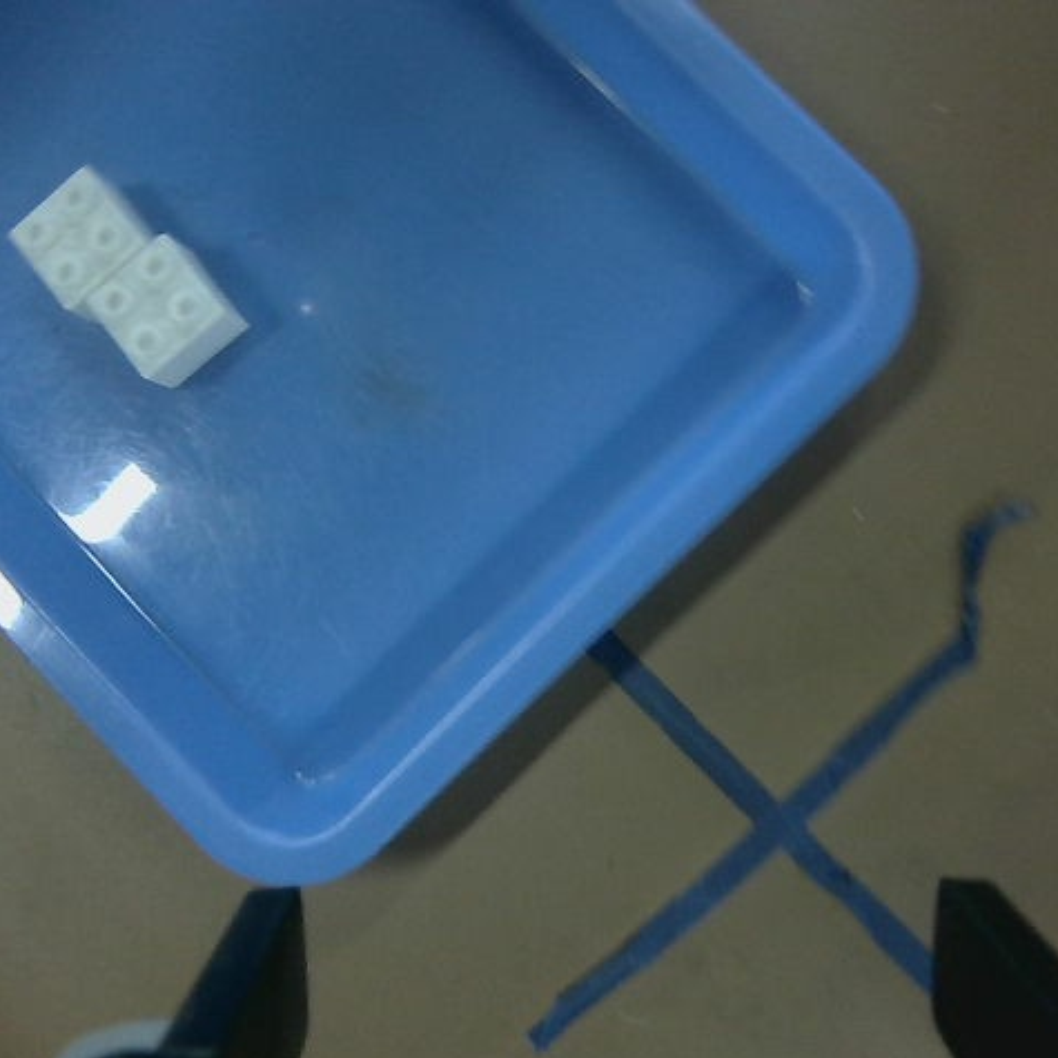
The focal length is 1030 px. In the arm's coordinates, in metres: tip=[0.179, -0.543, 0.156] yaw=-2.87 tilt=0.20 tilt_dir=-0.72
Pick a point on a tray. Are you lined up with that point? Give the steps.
Tray: pixel (549, 266)
Going straight down, the gripper lands at: (636, 765)
Gap right in the image ≈ -0.024 m
Gap up in the image ≈ 0.153 m
Image right, in the arm's axes = (cos(yaw), sin(yaw)) = (cos(-2.87), sin(-2.87)) = (-0.963, -0.268)
Image up, in the arm's axes = (-sin(yaw), cos(yaw)) = (0.268, -0.963)
Move = gap right × image right + gap up × image up = -0.024 × (-0.963, -0.268) + 0.153 × (0.268, -0.963) = (0.064, -0.141) m
New position = tip + move = (0.179, -0.543) + (0.064, -0.141) = (0.243, -0.684) m
Distance to move = √(0.064² + (-0.141)²) = 0.155 m
Lined up (within 0.02 m)? 0.155 ≥ 0.02, so no
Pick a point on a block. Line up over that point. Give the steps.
Block: pixel (163, 310)
Going straight down, the gripper lands at: (636, 765)
Gap right in the image ≈ -0.140 m
Gap up in the image ≈ 0.140 m
Image right, in the arm's axes = (cos(yaw), sin(yaw)) = (cos(-2.87), sin(-2.87)) = (-0.963, -0.268)
Image up, in the arm's axes = (-sin(yaw), cos(yaw)) = (0.268, -0.963)
Move = gap right × image right + gap up × image up = -0.140 × (-0.963, -0.268) + 0.140 × (0.268, -0.963) = (0.172, -0.097) m
New position = tip + move = (0.179, -0.543) + (0.172, -0.097) = (0.351, -0.640) m
Distance to move = √(0.172² + (-0.097)²) = 0.197 m
Lined up already (within 0.02 m)? 0.197 ≥ 0.02, so no
